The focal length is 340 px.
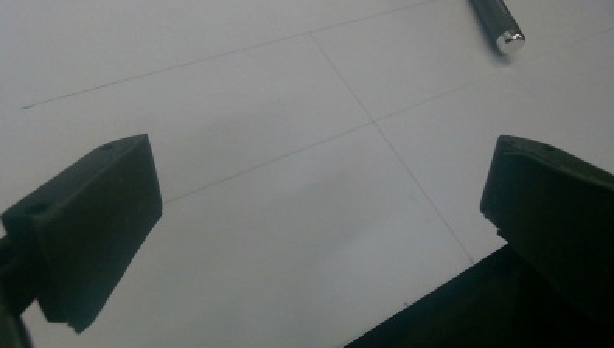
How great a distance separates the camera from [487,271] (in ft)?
0.64

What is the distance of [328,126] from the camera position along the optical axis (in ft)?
0.74

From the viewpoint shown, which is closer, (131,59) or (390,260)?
(390,260)

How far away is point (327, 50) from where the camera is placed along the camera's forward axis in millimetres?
259

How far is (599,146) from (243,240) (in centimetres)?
26.9

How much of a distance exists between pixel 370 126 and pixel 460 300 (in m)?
0.12

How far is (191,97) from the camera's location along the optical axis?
0.716 feet

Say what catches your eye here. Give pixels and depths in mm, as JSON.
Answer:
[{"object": "shiny metal cap", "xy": [510, 39], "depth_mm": 271}]

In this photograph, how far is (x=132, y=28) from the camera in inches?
9.35

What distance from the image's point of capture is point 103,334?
0.487 ft

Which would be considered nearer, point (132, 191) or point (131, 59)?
point (132, 191)

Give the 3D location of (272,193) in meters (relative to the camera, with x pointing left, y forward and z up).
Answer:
(0.020, 0.196, -0.011)

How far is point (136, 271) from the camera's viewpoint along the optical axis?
163 millimetres

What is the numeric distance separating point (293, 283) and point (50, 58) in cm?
21.0

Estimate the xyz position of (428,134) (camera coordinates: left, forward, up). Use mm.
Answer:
(-84, 236, 27)

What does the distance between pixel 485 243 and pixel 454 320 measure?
53mm

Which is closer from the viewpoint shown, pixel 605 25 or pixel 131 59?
pixel 131 59

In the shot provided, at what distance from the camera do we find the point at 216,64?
235 mm
